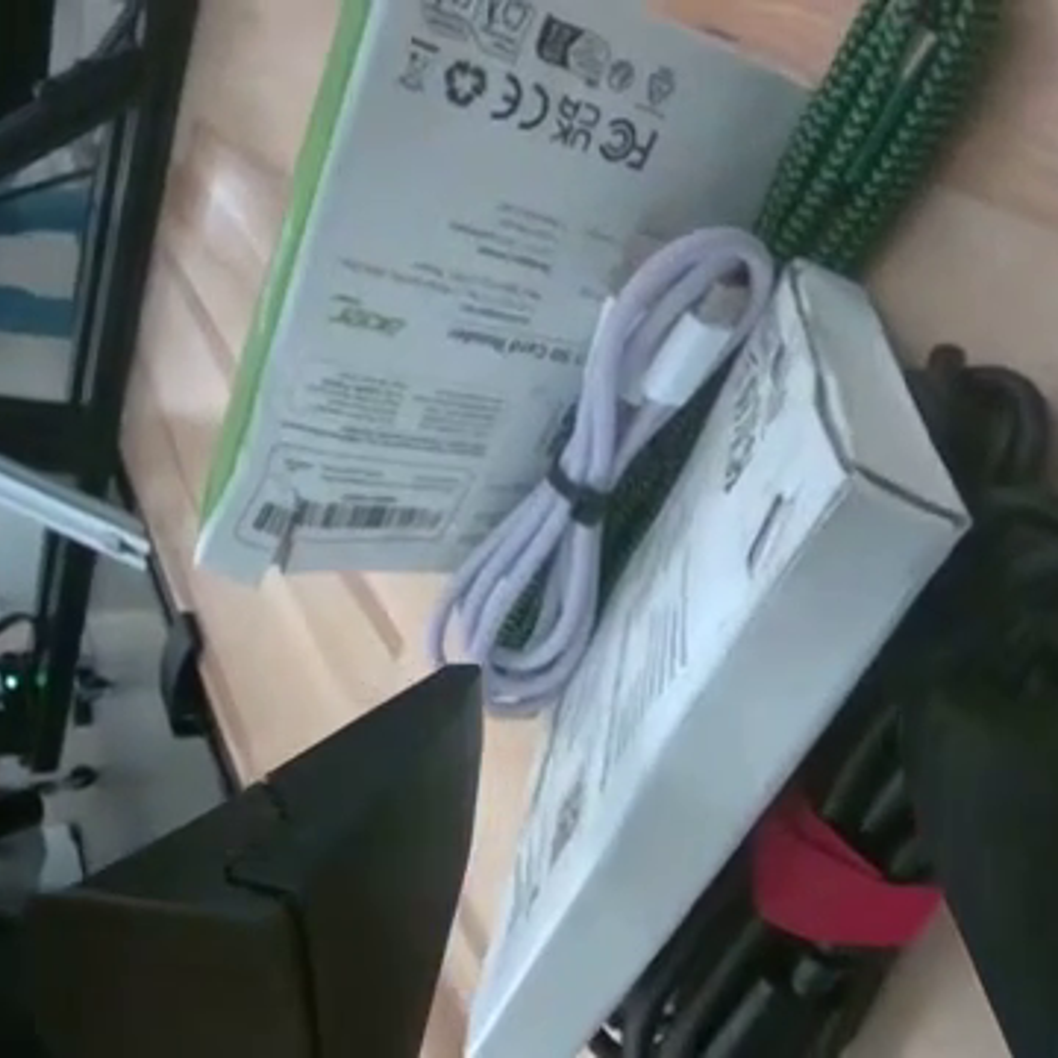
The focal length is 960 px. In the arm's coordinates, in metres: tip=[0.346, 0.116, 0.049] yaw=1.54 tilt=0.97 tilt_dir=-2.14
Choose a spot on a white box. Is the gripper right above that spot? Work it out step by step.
White box: at (733, 603)
Spot straight below the gripper: (696, 698)
Offset right in the image ~ 0.004 m
Offset up in the image ~ 0.010 m
Image right, in the arm's axes = (cos(yaw), sin(yaw)) = (cos(1.54), sin(1.54)) = (0.031, 1.000)
Image up, in the arm's axes = (-sin(yaw), cos(yaw)) = (-1.000, 0.031)
Move = offset right * image right + offset up * image up = 0.004 * (0.031, 1.000) + 0.010 * (-1.000, 0.031) = (-0.010, 0.004) m
New position = tip + move = (0.346, 0.116) + (-0.010, 0.004) = (0.336, 0.120) m
Distance to move = sqrt((-0.010)**2 + 0.004**2) = 0.011 m
Lined up (within 0.02 m)? 0.011 < 0.02, so yes
